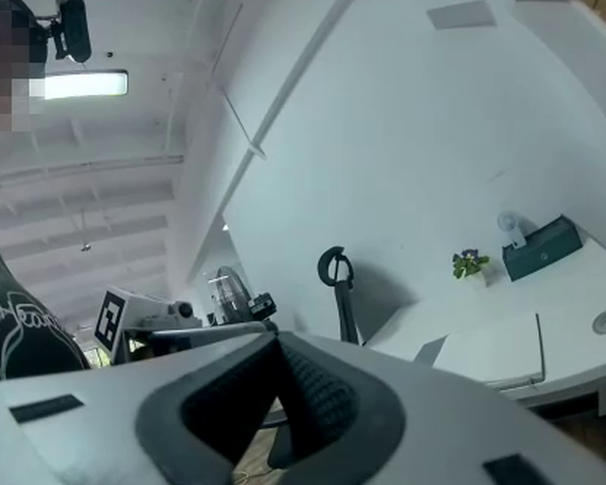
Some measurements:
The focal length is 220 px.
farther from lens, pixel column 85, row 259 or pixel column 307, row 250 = pixel column 85, row 259
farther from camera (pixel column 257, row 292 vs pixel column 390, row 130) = pixel column 257, row 292
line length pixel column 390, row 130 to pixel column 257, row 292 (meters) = 1.72
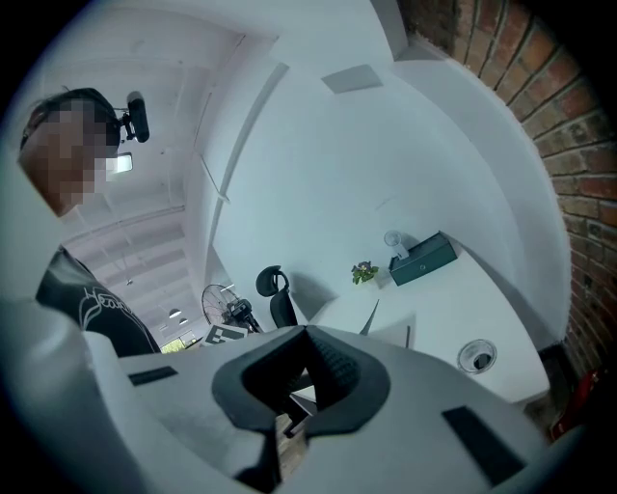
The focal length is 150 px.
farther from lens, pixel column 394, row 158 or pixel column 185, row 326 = pixel column 185, row 326
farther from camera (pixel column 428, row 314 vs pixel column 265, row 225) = pixel column 265, row 225
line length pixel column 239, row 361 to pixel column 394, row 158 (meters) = 0.70
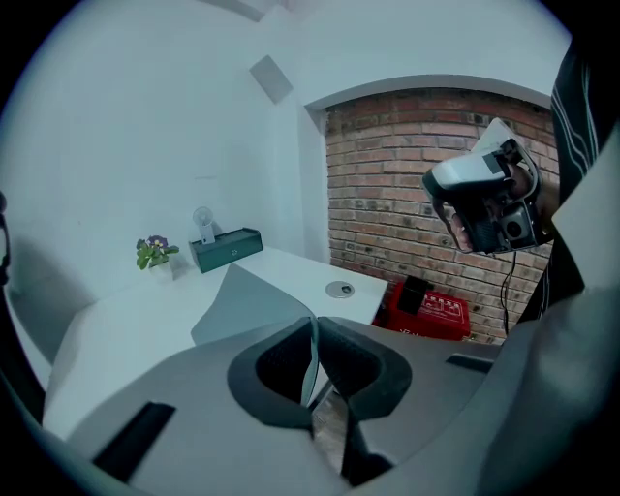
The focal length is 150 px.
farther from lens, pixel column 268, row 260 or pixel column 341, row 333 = pixel column 268, row 260
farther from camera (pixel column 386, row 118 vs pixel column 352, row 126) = pixel column 352, row 126
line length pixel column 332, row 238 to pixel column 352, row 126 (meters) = 0.60
